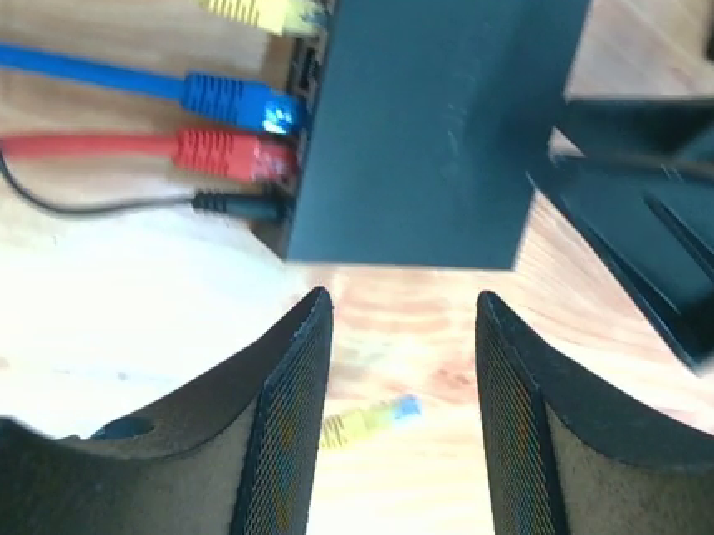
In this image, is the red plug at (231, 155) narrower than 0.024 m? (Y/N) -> Y.
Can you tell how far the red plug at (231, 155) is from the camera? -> 0.184 m.
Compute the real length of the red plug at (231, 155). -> 0.034 m.
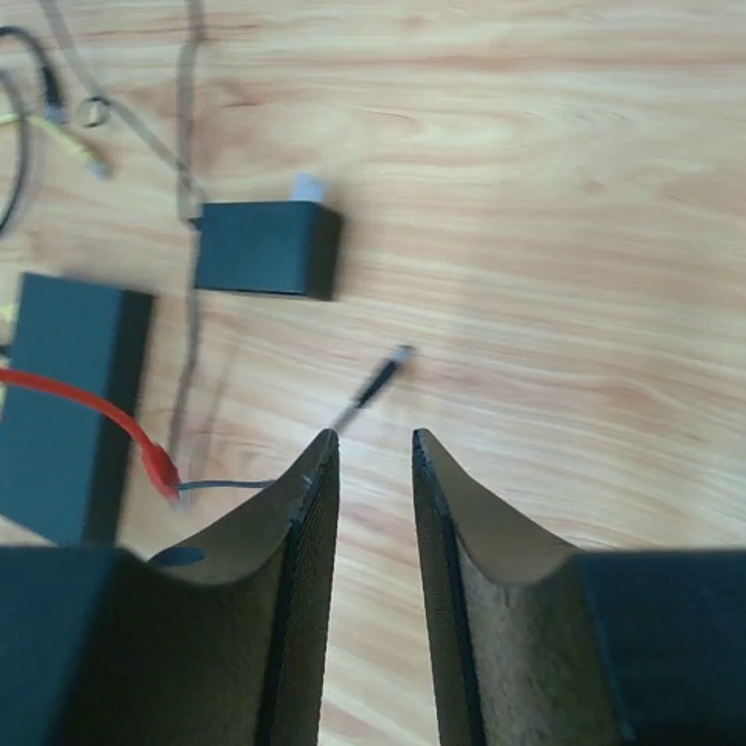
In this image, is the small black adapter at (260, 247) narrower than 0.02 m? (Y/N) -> N.
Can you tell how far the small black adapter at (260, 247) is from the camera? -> 0.283 m.
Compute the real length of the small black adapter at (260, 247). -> 0.071 m.
